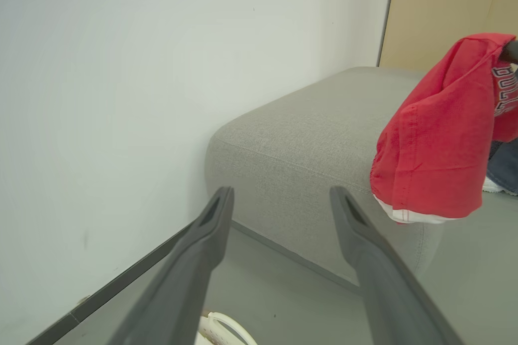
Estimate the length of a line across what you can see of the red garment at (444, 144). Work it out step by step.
Physical size ≈ 19.9 cm
Edges: (407, 209), (508, 35)
Size in pixels = √((508 − 407)² + (209 − 35)²) = 201 px
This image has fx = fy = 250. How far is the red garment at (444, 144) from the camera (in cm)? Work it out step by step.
Distance from the camera = focal length × physical size ÷ size in pixels = 250 × 19.9 ÷ 201 = 24.8 cm
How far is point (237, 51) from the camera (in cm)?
67.8
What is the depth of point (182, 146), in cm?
63.3
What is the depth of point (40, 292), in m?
0.45
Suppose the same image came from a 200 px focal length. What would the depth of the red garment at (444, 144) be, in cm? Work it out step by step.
Distance from the camera = focal length × physical size ÷ size in pixels = 200 × 19.9 ÷ 201 = 19.8 cm
